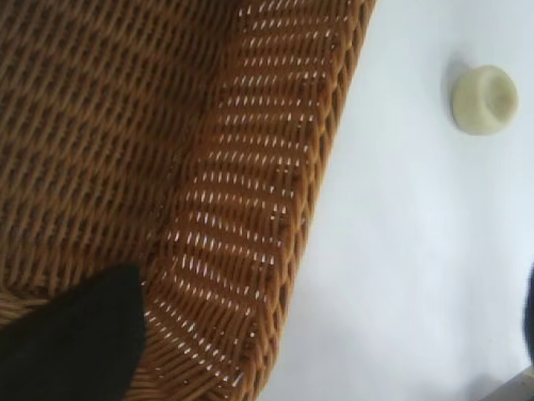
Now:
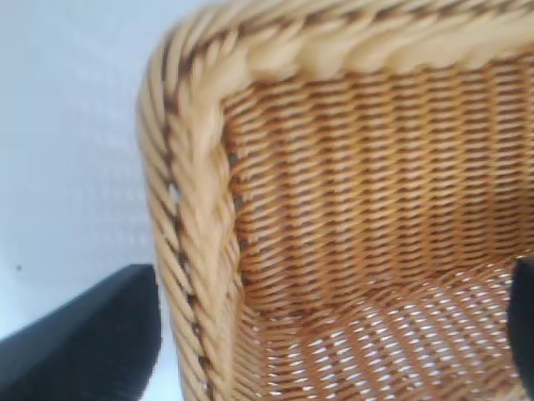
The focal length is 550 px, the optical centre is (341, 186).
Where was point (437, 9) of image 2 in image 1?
out of view
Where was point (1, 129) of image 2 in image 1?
out of view
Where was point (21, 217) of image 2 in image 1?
out of view
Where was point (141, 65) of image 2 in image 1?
out of view
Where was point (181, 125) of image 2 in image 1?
out of view
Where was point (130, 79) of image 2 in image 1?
out of view
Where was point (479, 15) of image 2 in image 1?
out of view
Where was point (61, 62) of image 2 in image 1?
out of view
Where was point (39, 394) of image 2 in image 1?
on the gripper
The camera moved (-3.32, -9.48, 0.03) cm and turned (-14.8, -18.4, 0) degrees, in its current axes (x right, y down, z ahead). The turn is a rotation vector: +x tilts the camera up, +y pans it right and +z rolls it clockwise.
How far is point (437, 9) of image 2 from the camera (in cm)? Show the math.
Same point in image 1: out of view, so can't triangulate
Depth by eye ≈ 18.4 cm
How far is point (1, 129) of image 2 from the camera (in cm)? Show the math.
Same point in image 1: out of view, so can't triangulate
Depth by eye ≈ 22.3 cm
